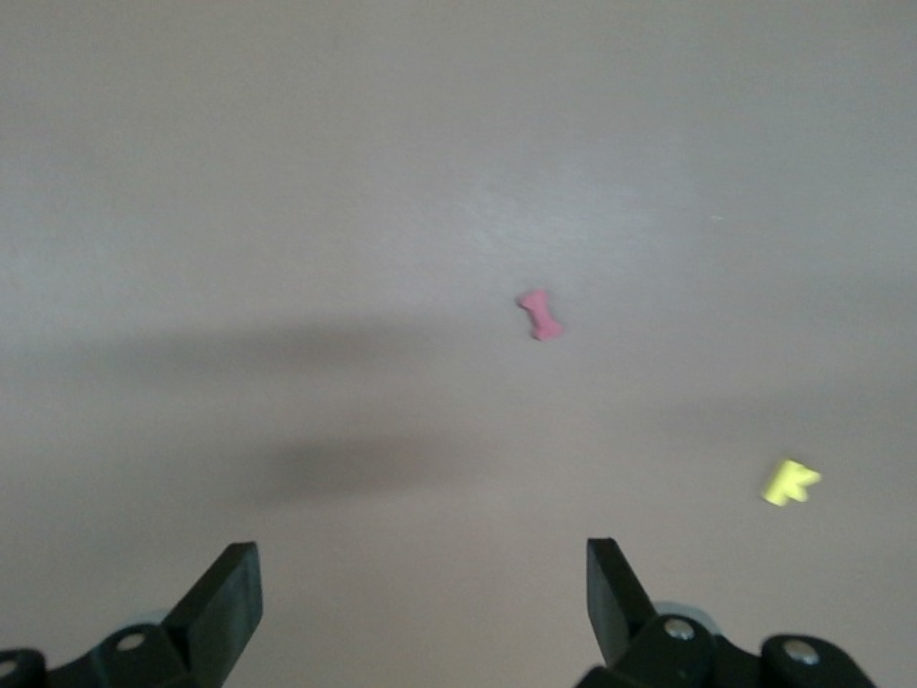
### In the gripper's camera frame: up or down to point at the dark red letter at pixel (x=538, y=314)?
up

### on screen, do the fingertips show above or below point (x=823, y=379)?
below

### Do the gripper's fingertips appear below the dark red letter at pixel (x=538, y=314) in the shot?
yes

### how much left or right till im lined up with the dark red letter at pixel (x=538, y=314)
right by 6.2 cm

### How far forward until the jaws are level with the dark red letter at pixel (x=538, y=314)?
20.0 cm

